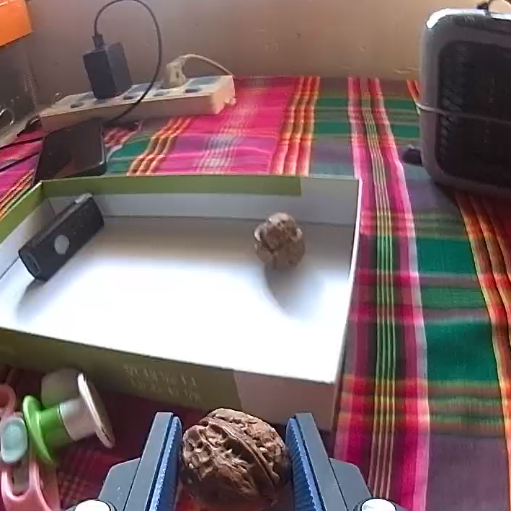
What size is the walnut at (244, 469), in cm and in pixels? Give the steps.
Actual size: about 2.9 cm
Edges: (185, 432), (279, 491)
Size in the image = sqrt((279 - 185)^2 + (491 - 432)^2) = 111 px
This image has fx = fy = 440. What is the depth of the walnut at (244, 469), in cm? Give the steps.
Depth = focal length * actual size / size in the image = 440 * 2.9 / 111 = 11.5 cm
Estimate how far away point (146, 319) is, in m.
0.24
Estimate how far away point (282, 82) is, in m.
0.52
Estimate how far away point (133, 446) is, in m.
0.19
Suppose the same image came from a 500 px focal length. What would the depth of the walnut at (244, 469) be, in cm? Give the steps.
Depth = focal length * actual size / size in the image = 500 * 2.9 / 111 = 13.1 cm
